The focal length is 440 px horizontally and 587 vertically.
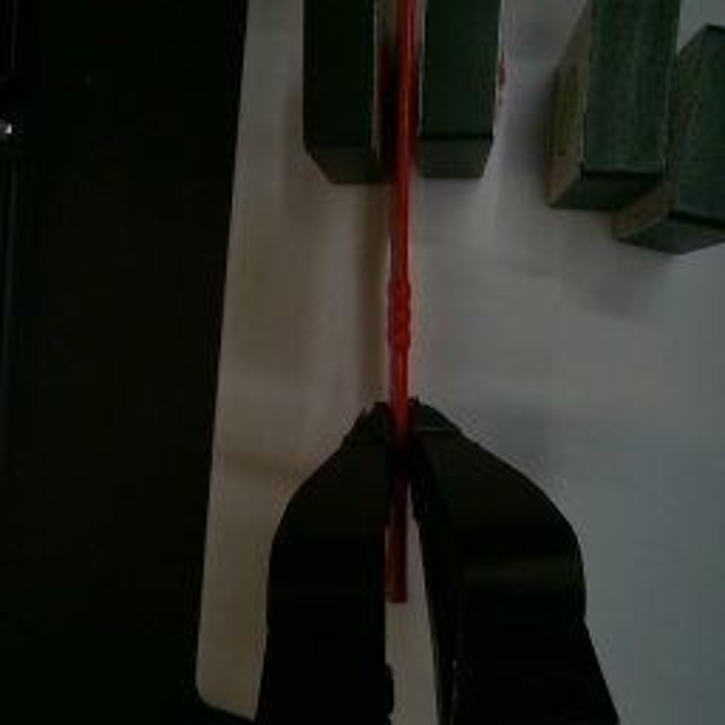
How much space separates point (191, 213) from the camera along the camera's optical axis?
164mm

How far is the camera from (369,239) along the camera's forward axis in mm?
154

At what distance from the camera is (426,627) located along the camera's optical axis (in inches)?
6.24

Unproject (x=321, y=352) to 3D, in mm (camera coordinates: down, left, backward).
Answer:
(-3, 16, -158)

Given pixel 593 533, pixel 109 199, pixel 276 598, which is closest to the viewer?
pixel 276 598

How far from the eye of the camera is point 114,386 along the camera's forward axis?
0.172 m

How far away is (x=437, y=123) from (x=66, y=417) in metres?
0.164

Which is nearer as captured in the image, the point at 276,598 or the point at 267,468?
the point at 276,598

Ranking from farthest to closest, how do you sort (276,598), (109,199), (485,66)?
1. (109,199)
2. (485,66)
3. (276,598)

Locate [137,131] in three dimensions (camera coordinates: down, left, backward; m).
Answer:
(-0.066, 0.086, -0.165)

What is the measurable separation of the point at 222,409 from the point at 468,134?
0.111m

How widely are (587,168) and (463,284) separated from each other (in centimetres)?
4.8

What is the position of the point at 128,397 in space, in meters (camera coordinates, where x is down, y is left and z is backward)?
(0.010, 0.092, -0.172)

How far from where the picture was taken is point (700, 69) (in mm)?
104

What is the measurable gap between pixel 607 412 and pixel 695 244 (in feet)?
0.148

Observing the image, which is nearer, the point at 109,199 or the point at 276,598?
the point at 276,598

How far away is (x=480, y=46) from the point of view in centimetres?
11.0

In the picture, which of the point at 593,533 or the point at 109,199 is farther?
the point at 109,199

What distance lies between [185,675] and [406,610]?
0.092m

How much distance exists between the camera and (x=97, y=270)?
171 mm

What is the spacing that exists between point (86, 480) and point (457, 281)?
0.156 m

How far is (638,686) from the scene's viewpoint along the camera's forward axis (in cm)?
14.9

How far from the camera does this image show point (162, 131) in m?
0.164
